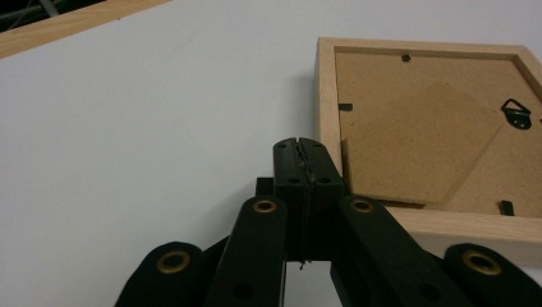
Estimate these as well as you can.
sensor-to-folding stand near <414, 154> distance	10.1 centimetres.
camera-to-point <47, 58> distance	21.0 centimetres.
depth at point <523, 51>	15.4 centimetres.
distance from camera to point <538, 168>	11.2 centimetres.
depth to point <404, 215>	8.8 centimetres.
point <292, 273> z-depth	11.3 centimetres.
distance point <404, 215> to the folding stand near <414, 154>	2.6 centimetres.
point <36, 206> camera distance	13.4 centimetres.
